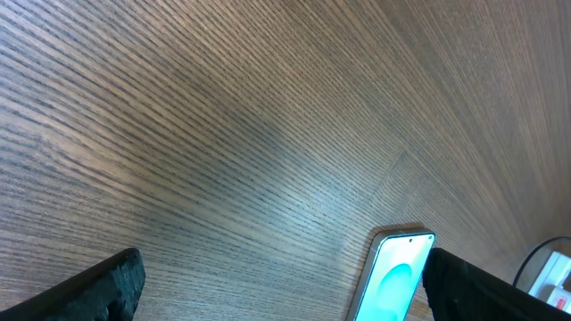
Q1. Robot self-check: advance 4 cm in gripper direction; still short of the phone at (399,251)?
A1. Yes

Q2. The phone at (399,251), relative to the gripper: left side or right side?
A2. right

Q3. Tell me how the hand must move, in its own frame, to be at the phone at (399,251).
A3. Right by 8.6 cm, down by 8.4 cm and forward by 9.4 cm

